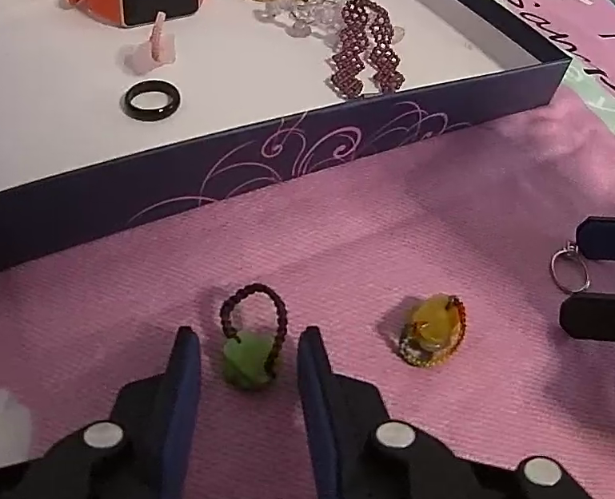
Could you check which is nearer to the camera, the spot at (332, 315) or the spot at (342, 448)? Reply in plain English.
The spot at (342, 448) is closest.
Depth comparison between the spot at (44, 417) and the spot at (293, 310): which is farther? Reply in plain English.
the spot at (293, 310)
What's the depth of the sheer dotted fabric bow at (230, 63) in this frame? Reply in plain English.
I can't see the sheer dotted fabric bow here.
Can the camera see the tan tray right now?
no
